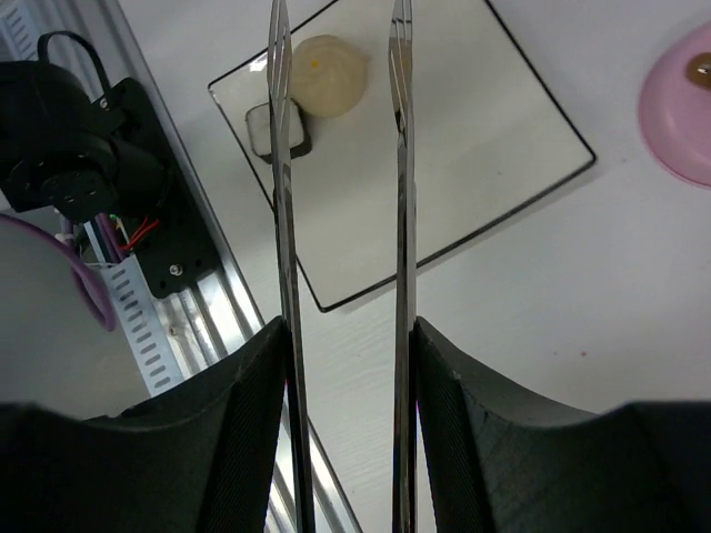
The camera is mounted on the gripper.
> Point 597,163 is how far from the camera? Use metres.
0.297 metres
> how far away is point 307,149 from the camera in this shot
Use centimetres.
33.9 centimetres
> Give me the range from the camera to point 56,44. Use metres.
0.427 metres
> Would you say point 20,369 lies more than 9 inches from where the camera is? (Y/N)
Y
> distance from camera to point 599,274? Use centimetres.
29.5 centimetres
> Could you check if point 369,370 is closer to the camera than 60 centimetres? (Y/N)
Y
